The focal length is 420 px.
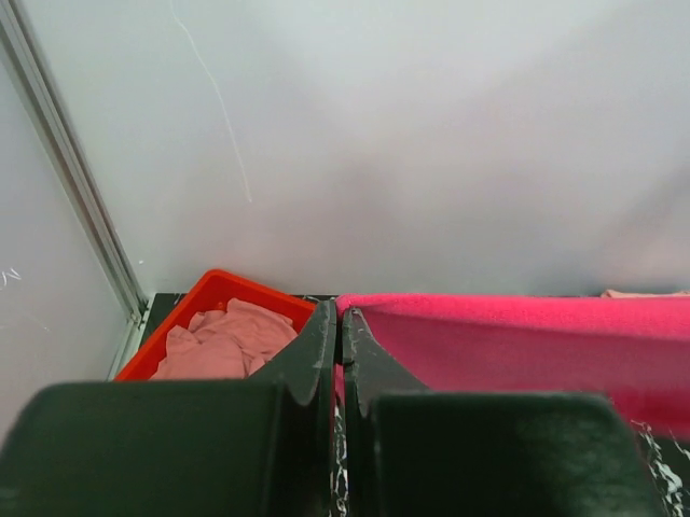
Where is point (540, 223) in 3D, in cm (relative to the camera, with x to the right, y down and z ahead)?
(33.2, -6.7, 71.6)

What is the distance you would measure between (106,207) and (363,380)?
2.233 ft

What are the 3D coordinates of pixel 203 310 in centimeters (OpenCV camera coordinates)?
(-25.1, 8.4, 73.3)

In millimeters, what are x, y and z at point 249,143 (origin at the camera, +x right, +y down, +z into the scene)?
(-133, -163, 574)

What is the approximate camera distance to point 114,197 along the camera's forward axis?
0.63 m

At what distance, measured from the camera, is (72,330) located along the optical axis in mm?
597

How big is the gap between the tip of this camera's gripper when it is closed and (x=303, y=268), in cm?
62.2

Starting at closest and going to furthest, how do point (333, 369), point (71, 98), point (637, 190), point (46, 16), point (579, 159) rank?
1. point (333, 369)
2. point (46, 16)
3. point (71, 98)
4. point (579, 159)
5. point (637, 190)

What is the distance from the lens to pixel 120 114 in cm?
53.3

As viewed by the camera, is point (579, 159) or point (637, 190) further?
point (637, 190)

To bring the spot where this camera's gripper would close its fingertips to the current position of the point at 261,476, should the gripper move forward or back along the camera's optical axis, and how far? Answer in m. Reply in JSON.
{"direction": "back", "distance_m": 0.115}

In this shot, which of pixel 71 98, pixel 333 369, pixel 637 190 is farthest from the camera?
pixel 637 190

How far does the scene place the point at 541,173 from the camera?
639 mm

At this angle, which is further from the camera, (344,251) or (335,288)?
(335,288)

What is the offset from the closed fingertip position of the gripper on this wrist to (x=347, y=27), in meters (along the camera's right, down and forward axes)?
(0.003, -0.287, 0.325)

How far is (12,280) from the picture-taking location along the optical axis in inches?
18.66

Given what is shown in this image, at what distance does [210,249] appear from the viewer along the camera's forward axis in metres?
0.72

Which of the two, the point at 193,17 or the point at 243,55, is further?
the point at 243,55

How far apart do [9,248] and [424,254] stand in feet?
1.95

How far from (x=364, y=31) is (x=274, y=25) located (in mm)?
103

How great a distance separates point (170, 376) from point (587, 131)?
0.71 meters

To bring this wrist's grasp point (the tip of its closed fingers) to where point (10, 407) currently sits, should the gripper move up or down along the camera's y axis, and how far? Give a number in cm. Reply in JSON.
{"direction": "down", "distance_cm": 14.7}

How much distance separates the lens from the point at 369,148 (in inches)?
23.23

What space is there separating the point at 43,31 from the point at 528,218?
71.1 centimetres

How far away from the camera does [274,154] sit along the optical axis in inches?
23.18

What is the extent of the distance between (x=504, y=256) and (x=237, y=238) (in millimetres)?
478

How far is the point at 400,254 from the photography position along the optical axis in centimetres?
75.4
